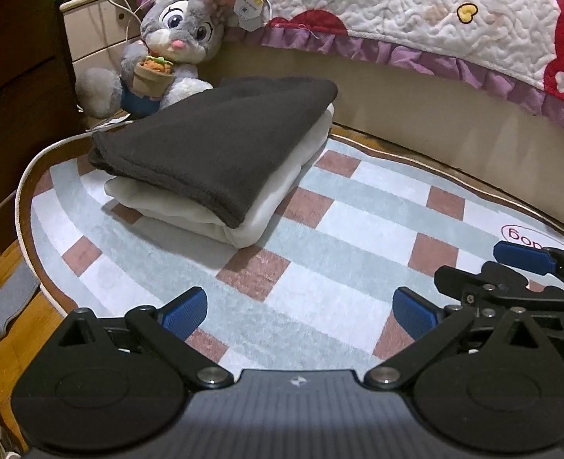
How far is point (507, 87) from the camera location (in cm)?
34.0

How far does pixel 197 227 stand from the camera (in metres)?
0.38

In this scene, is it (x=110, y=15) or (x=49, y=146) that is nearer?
(x=49, y=146)

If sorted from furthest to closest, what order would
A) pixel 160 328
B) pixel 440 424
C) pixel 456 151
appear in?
pixel 456 151
pixel 160 328
pixel 440 424

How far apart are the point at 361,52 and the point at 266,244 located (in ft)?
1.30

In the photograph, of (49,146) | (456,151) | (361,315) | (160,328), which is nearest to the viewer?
(160,328)

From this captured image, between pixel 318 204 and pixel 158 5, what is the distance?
0.57 m

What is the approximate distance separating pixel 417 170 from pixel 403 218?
5.69 inches

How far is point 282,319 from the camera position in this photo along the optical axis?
0.31 meters

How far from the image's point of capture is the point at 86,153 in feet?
1.51

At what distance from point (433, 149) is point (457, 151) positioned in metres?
0.05

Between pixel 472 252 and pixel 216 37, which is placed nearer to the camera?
pixel 472 252

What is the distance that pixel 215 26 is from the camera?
55.2 centimetres

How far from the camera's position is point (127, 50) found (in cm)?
49.1

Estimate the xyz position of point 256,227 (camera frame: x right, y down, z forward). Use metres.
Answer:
(-0.030, -0.002, 0.341)

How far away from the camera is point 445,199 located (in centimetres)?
44.7

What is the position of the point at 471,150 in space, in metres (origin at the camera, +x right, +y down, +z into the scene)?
(0.366, -0.152, 0.467)

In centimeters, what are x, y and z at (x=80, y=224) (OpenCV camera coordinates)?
(-33.7, -0.7, 40.7)

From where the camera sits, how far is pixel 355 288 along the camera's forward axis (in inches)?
13.30

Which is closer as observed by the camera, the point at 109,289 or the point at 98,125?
the point at 109,289

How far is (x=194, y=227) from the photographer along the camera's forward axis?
1.243 ft

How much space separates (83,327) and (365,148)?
21.89 inches

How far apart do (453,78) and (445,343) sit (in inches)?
19.39
